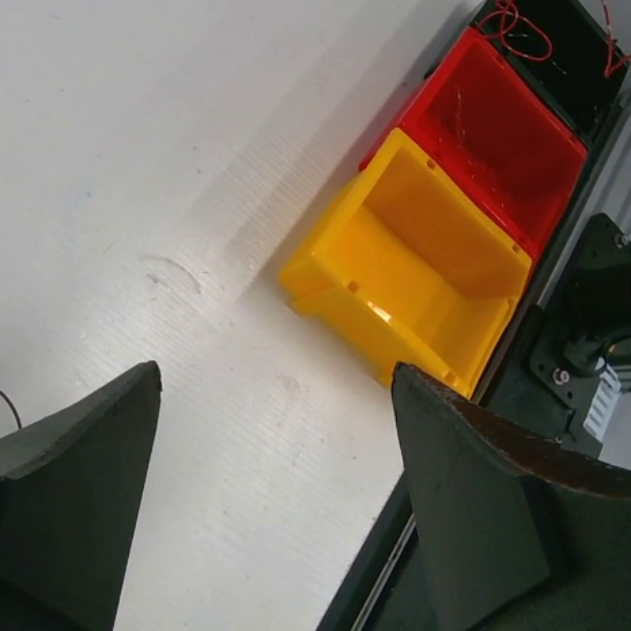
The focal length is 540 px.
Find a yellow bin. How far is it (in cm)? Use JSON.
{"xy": [403, 267], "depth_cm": 42.9}
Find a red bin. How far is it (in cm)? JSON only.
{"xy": [475, 117], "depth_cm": 44.3}
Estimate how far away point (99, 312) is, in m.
0.335
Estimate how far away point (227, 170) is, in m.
0.385
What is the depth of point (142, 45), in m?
0.374
